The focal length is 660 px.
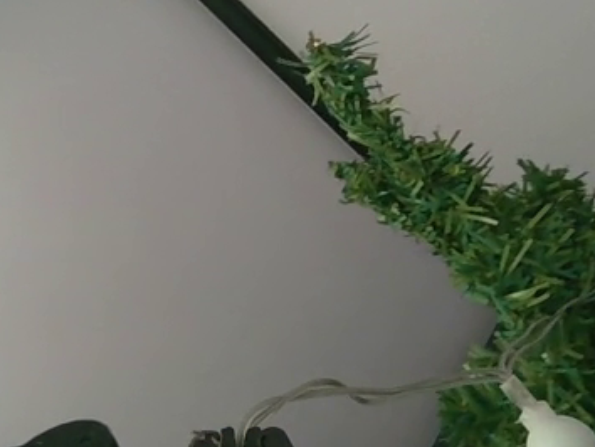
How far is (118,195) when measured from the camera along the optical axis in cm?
80.5

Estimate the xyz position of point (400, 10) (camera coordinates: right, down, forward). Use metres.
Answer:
(0.120, -0.250, 0.798)

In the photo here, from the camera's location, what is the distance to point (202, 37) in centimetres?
91.5

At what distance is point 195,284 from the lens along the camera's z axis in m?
0.83

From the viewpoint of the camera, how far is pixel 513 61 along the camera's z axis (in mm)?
768

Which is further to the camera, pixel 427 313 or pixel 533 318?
pixel 427 313

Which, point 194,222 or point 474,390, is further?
point 194,222

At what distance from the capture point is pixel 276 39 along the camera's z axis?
0.94m

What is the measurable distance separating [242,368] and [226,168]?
0.27 m

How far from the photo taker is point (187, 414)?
78.3 centimetres

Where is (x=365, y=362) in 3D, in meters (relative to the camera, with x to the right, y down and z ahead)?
(0.092, 0.191, 0.920)

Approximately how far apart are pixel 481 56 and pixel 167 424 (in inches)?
22.26

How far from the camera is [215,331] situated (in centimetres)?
82.5

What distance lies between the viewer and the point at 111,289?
774mm

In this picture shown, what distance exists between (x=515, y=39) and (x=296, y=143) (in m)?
0.32

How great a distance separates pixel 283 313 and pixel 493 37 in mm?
418

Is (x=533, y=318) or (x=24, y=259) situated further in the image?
(x=24, y=259)

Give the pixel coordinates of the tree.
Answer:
(563, 286)

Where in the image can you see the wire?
(362, 394)
